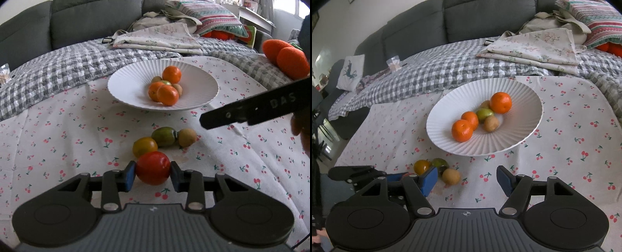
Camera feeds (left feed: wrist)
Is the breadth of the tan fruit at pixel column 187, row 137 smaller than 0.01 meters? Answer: no
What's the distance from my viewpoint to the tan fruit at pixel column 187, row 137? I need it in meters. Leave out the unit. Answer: 0.189
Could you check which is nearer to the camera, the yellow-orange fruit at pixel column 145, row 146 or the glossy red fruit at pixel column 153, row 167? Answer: glossy red fruit
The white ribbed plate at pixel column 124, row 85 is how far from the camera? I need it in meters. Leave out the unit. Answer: 0.272
